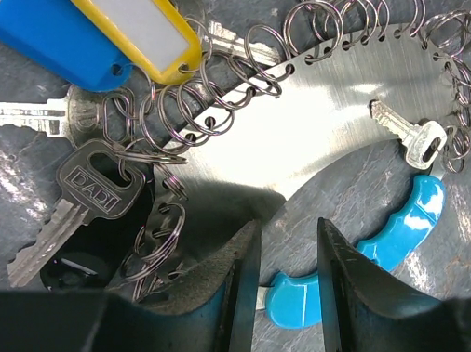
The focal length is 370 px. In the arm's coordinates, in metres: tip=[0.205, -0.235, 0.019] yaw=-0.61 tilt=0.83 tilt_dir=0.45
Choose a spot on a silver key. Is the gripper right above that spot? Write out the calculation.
Silver key: pixel (92, 196)
Where the gripper would land: (273, 221)
Error right in the picture ≈ -0.070 m
Error up in the picture ≈ 0.020 m
Picture right, in the arm's axes = (cos(yaw), sin(yaw)) = (cos(-0.61), sin(-0.61)) = (0.820, -0.573)
Picture up, in the arm's axes = (-sin(yaw), cos(yaw)) = (0.573, 0.820)
Move = error right * picture right + error up * picture up = -0.070 * (0.820, -0.573) + 0.020 * (0.573, 0.820) = (-0.046, 0.057) m
New position = tip + move = (0.205, -0.235) + (-0.046, 0.057) = (0.159, -0.178) m
Distance to move = sqrt((-0.046)^2 + 0.057^2) = 0.073 m
Lined up (within 0.02 m)? 0.073 >= 0.02, so no
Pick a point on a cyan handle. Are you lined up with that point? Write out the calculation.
Cyan handle: pixel (292, 302)
Where the gripper would land: (273, 221)
Error right in the picture ≈ 0.007 m
Error up in the picture ≈ -0.039 m
Picture right, in the arm's axes = (cos(yaw), sin(yaw)) = (cos(-0.61), sin(-0.61)) = (0.820, -0.573)
Picture up, in the arm's axes = (-sin(yaw), cos(yaw)) = (0.573, 0.820)
Move = error right * picture right + error up * picture up = 0.007 * (0.820, -0.573) + (-0.039) * (0.573, 0.820) = (-0.017, -0.036) m
New position = tip + move = (0.205, -0.235) + (-0.017, -0.036) = (0.188, -0.271) m
Distance to move = sqrt((-0.017)^2 + (-0.036)^2) = 0.040 m
Lined up (within 0.02 m)? 0.040 >= 0.02, so no
